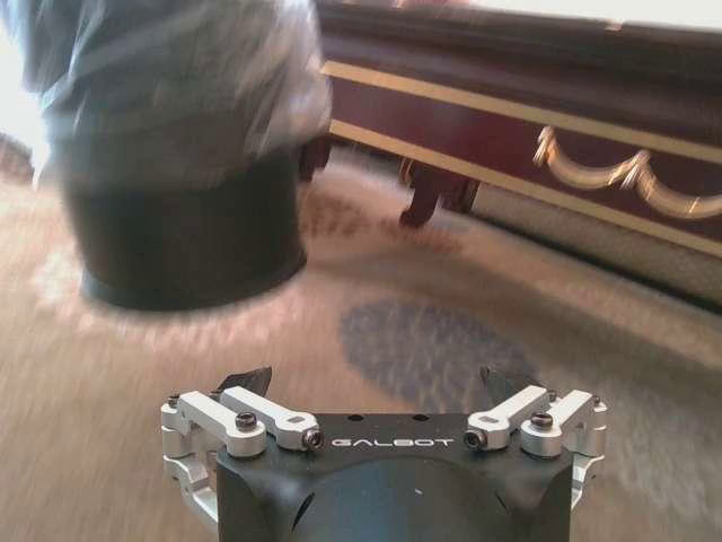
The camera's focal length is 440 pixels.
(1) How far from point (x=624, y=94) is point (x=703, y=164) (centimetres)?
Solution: 11.3 cm
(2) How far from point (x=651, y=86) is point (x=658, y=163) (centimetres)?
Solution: 8.4 cm
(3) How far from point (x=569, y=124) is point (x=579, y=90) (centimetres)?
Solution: 3.9 cm
